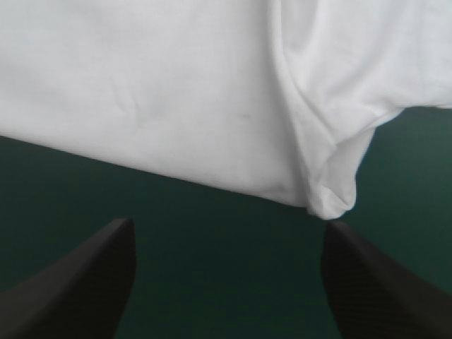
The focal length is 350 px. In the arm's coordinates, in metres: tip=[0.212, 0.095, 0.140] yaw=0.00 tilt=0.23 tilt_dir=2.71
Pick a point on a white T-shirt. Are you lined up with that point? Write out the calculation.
White T-shirt: at (261, 98)
Going straight down, the gripper lands at: (253, 185)
Gap right in the image ≈ 0.002 m
Gap up in the image ≈ 0.045 m
Image right, in the arm's axes = (cos(yaw), sin(yaw)) = (cos(0.00), sin(0.00)) = (1.000, 0.000)
Image up, in the arm's axes = (-sin(yaw), cos(yaw)) = (0.000, 1.000)
Move = gap right * image right + gap up * image up = 0.002 * (1.000, 0.000) + 0.045 * (0.000, 1.000) = (0.002, 0.045) m
Goal = tip + move = (0.212, 0.095) + (0.002, 0.045) = (0.214, 0.140) m
Distance to move = sqrt(0.002^2 + 0.045^2) = 0.045 m
Lined up (within 0.02 m)? 0.045 >= 0.02, so no
